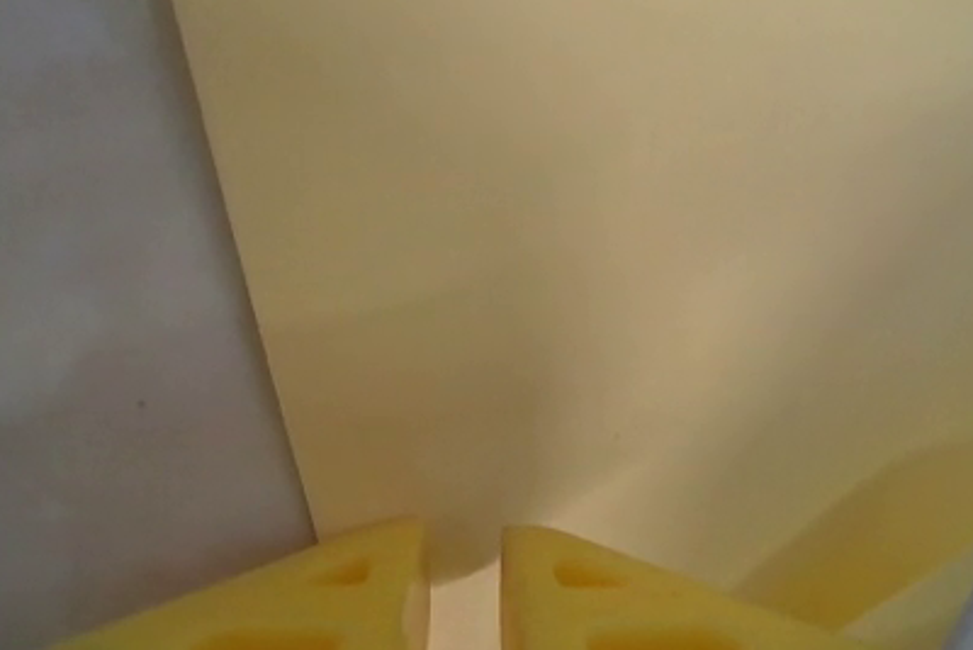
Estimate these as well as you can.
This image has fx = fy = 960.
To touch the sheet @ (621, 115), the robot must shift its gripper 0.6 inches right, 1.6 inches up and 0.7 inches forward.
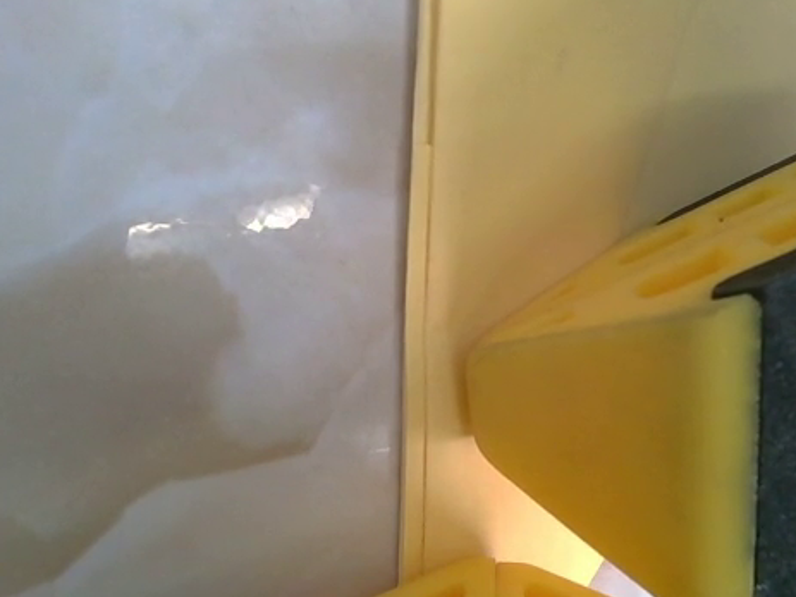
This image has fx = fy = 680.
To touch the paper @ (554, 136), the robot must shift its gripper 0.3 inches right, 2.3 inches up and 1.1 inches forward.
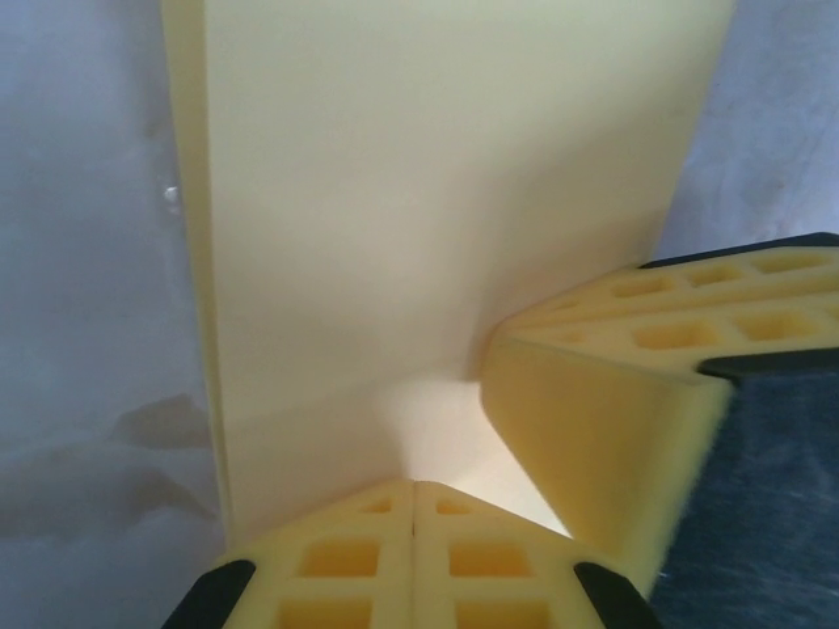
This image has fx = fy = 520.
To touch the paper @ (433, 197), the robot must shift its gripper 0.1 inches right, 2.1 inches up and 0.6 inches forward.
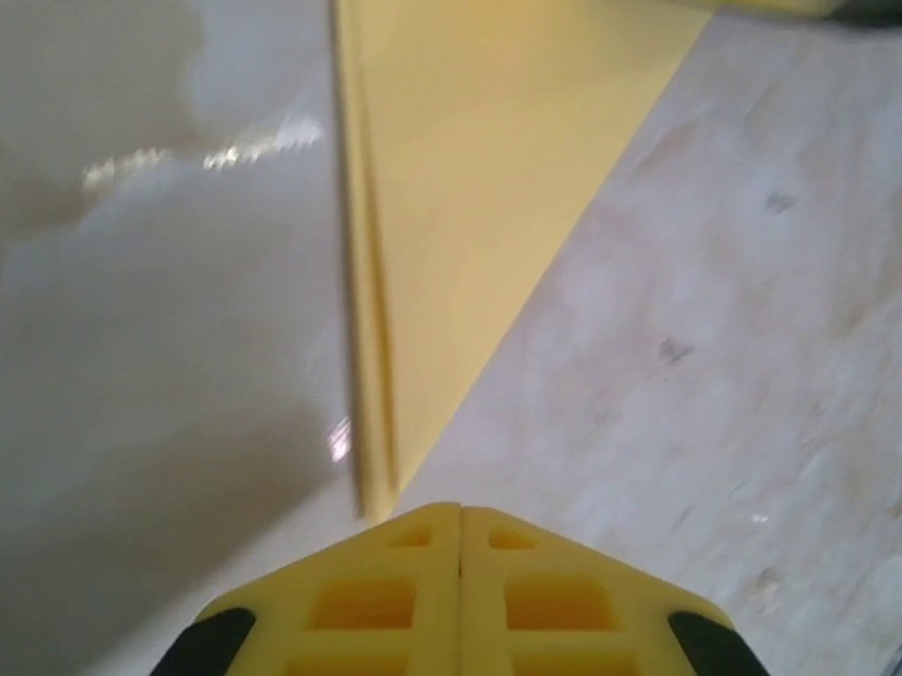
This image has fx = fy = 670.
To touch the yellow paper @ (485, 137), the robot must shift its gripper 0.1 inches right, 1.8 inches up and 1.8 inches forward.
